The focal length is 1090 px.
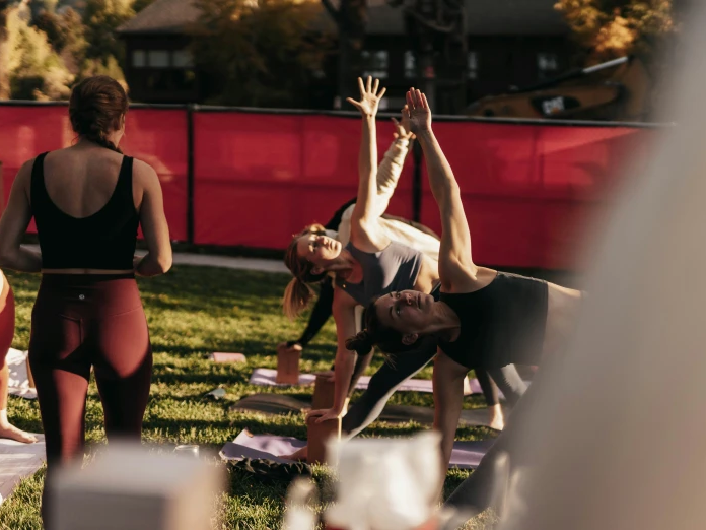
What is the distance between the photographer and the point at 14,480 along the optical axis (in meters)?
5.38

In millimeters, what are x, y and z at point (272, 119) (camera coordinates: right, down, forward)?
(-1060, -1914, 14280)

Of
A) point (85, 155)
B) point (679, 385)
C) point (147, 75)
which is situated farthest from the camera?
point (147, 75)

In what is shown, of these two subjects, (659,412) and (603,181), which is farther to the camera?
(603,181)

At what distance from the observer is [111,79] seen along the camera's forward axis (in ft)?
11.4

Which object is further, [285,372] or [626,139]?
[626,139]

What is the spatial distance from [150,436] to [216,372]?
194cm

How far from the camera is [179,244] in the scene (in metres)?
14.7

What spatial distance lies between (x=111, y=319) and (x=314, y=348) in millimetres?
5863

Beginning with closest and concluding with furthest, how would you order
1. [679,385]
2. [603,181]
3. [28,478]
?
1. [679,385]
2. [28,478]
3. [603,181]

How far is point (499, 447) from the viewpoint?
295 cm

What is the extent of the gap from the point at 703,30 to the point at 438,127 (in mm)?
12419

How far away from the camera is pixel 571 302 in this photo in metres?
3.47

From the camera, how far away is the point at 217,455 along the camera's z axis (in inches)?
234

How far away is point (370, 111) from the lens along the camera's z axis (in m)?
5.06

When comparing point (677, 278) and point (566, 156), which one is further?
point (566, 156)

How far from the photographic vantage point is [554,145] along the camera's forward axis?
540 inches

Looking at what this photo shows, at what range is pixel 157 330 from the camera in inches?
382

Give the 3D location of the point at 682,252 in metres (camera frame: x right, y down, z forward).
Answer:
(0.45, -0.02, 1.50)

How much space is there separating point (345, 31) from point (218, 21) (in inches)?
447

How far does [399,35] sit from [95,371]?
4099cm

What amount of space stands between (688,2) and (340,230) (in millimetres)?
4919

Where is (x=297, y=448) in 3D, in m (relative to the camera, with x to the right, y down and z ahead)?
(-0.32, 1.06, 6.29)
